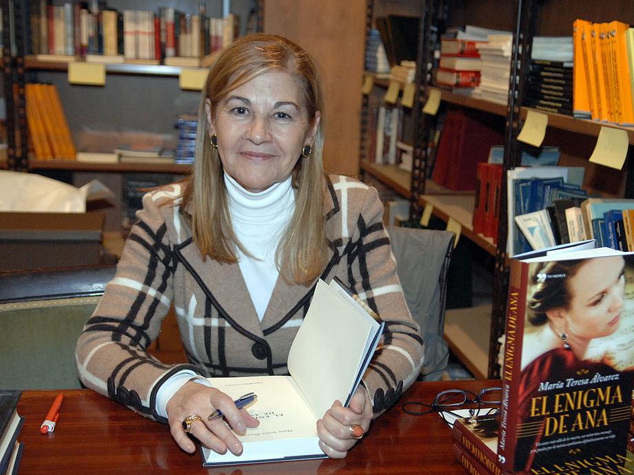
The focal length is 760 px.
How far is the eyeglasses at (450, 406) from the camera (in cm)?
132.5
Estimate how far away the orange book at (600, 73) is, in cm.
180.8
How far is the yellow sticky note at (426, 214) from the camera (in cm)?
297.1
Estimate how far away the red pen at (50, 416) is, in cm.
118.6
